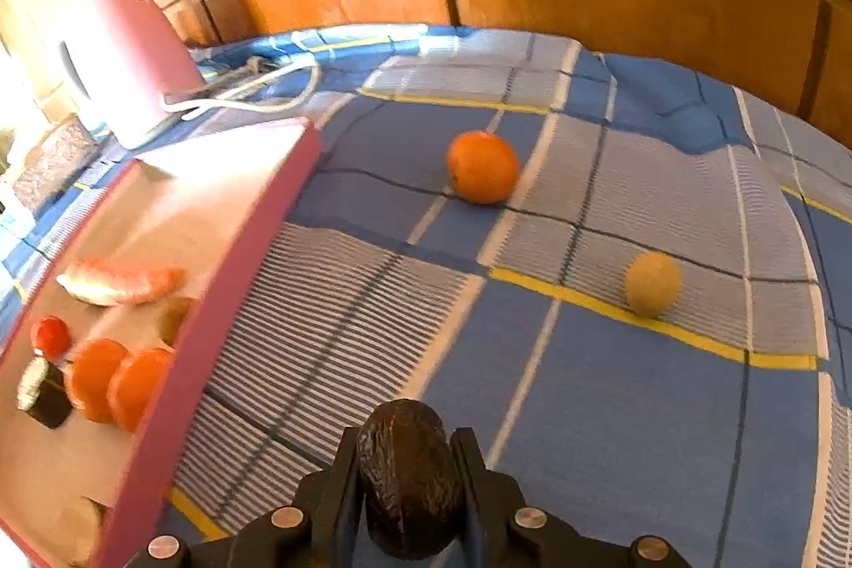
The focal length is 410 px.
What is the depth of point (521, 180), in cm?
22.2
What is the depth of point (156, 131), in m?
0.405
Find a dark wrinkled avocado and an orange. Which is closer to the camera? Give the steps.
Dark wrinkled avocado: at (414, 498), depth ≈ 9.0 cm
Orange: at (484, 169), depth ≈ 19.3 cm
Compare the depths: 9.0 < 19.3
Closer to the camera: dark wrinkled avocado
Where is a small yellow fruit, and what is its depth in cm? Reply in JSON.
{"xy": [651, 283], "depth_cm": 14.8}
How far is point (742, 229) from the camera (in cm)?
16.6
